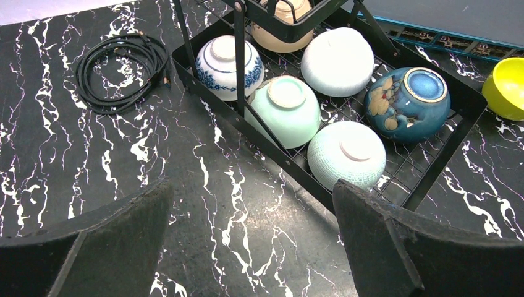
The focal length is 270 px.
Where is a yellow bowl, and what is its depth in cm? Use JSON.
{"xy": [503, 88], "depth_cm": 46.6}
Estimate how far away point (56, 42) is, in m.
0.508
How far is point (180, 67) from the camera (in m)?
0.403
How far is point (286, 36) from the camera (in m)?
0.207
